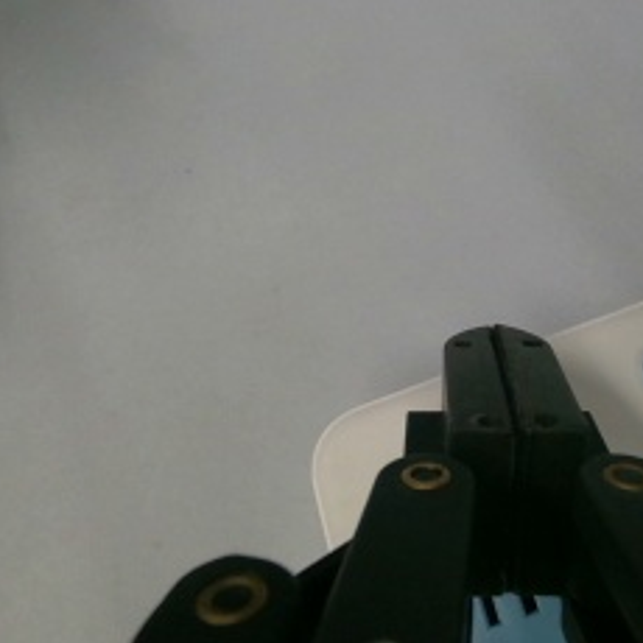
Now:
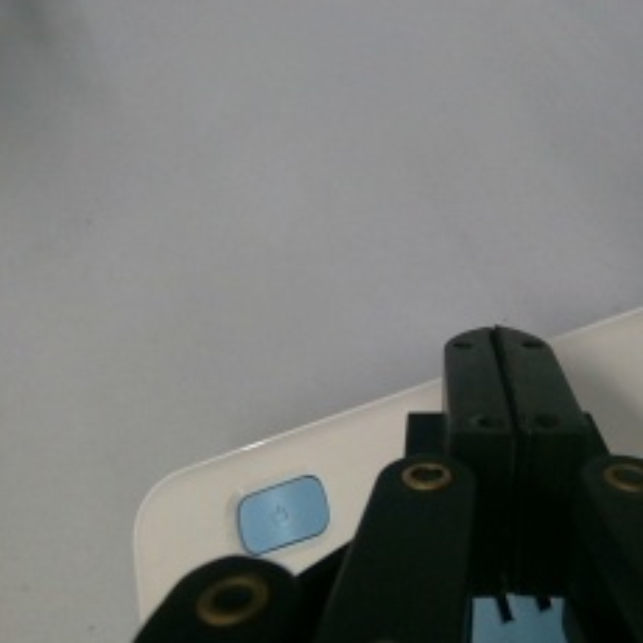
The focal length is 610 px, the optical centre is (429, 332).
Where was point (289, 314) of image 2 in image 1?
[420, 257]
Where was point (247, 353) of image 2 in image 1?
[377, 298]
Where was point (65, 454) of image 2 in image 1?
[184, 407]
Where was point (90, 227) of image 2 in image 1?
[188, 176]
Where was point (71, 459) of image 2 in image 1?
[191, 413]
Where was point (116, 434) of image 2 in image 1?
[238, 385]
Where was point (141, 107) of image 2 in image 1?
[232, 53]
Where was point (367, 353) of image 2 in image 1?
[510, 294]
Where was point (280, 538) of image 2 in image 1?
hidden
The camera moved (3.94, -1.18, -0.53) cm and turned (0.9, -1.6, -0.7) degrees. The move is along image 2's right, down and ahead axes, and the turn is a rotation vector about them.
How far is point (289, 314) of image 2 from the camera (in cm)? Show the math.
In image 1: (420, 257)
Lens distortion: small
Corrected for the turn = (420, 257) rotated by (-0.9, 1.6, 0.7) degrees = (438, 267)
Parallax in x = 438 - 289 = 149 px
Pixels from centre = 438 - 429 = 9 px
Depth = (focal length · move right - pixels from centre · move ahead) / parallax = (610 · 3.94 - 9 · (-0.53)) / 149 = (2403.4 - (-4.77)) / 149 = 2408.17 / 149 = 16.2 cm
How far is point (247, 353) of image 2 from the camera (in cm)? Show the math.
In image 1: (377, 298)
Lens distortion: small
Corrected for the turn = (377, 298) rotated by (-0.9, 1.6, 0.7) degrees = (395, 307)
Parallax in x = 395 - 247 = 148 px
Pixels from centre = 395 - 429 = -34 px
Depth = (focal length · move right - pixels from centre · move ahead) / parallax = (610 · 3.94 - (-34) · (-0.53)) / 148 = (2403.4 - 18.02) / 148 = 2385.38 / 148 = 16.1 cm
